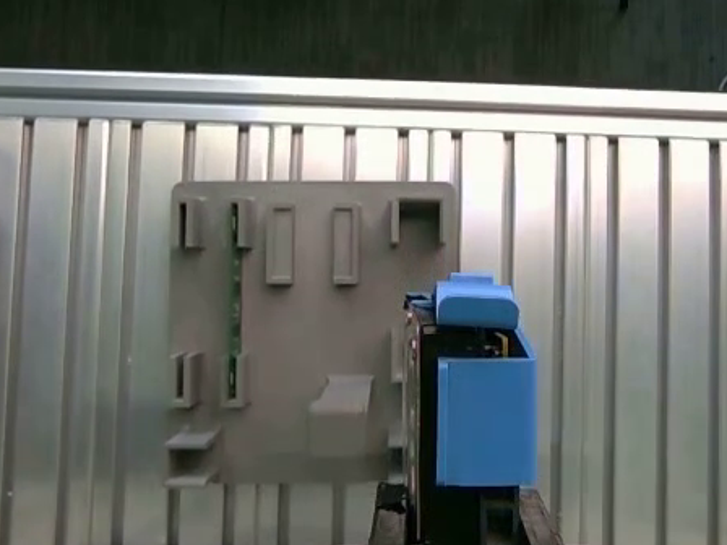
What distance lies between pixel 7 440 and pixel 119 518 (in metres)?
0.098

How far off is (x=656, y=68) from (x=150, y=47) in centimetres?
103.9

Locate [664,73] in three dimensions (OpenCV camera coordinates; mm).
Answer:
(624, -412, 1258)

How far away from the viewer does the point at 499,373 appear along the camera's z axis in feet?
0.402

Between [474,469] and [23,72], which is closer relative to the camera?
[474,469]

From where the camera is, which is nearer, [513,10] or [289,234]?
[289,234]

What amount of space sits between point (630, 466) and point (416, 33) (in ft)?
3.405

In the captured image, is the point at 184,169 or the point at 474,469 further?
the point at 184,169

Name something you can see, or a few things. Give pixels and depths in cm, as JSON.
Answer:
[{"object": "grey fixture plate", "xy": [315, 330], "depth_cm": 46.9}, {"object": "disk", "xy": [477, 404], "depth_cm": 12.3}]

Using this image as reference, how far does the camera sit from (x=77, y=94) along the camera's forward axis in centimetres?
49.3

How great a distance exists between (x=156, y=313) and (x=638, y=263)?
0.359m

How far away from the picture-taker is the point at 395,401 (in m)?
0.469

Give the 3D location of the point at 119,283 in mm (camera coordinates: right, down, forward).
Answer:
(-177, 7, 486)

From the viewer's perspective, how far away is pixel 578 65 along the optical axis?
1267 millimetres

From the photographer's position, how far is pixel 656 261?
1.528ft

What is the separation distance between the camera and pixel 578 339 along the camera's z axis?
469 millimetres

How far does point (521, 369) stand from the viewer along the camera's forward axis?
0.122 m

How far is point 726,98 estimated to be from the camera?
18.13 inches
